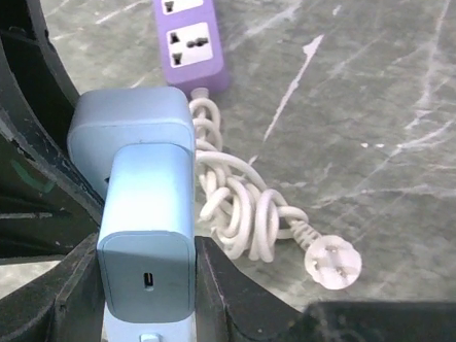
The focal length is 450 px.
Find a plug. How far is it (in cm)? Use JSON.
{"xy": [332, 258], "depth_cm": 28.6}
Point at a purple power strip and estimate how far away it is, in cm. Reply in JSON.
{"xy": [189, 45], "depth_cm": 35.7}
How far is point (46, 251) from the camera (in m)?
0.170
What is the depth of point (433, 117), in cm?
32.7
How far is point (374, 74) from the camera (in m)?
0.345
